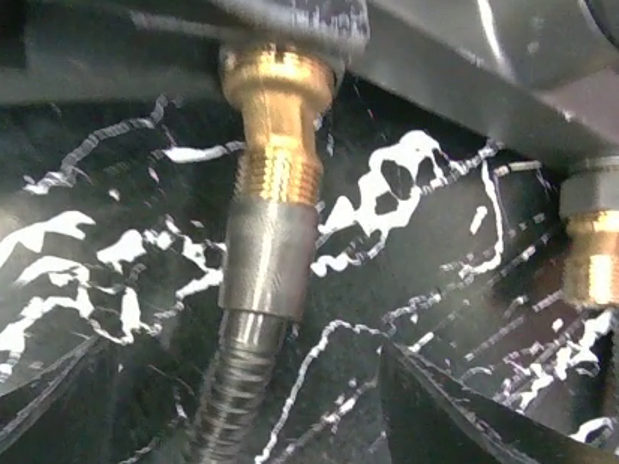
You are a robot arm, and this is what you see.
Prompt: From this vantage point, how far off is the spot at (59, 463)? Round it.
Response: 9 cm

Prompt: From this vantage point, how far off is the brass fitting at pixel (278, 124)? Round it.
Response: 13 cm

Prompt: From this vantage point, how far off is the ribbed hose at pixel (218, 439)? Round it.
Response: 13 cm

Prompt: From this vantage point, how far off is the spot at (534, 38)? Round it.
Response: 16 cm

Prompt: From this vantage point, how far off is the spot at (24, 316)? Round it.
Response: 17 cm

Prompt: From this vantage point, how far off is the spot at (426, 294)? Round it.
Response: 22 cm

